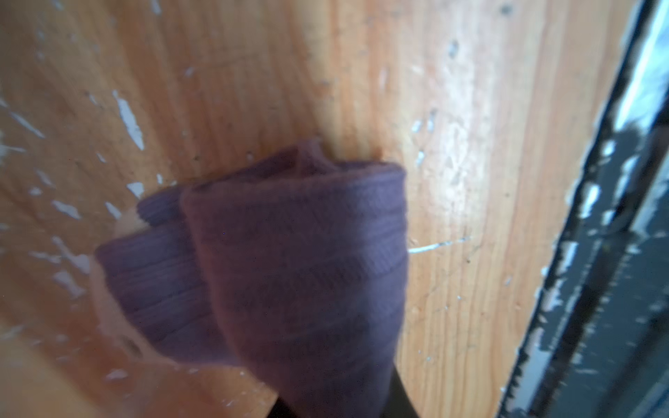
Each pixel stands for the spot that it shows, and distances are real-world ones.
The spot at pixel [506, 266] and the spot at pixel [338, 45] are 89 millimeters apart.
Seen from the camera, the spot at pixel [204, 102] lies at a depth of 70 millimeters.
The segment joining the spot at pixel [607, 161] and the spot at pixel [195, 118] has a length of 126 millimeters.
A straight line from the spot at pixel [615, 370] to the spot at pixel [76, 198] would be 241 millimeters long.
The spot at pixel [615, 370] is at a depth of 107 millimeters.
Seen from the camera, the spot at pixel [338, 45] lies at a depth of 61 millimeters.
